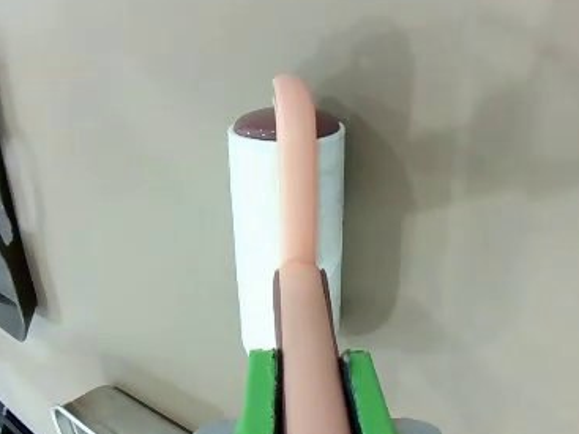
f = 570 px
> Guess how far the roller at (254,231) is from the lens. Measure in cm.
20.6
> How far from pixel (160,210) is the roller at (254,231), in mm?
140
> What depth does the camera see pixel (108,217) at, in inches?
14.6
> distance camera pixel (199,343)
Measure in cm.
35.1
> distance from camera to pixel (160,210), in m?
0.330
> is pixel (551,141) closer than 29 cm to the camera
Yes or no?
Yes
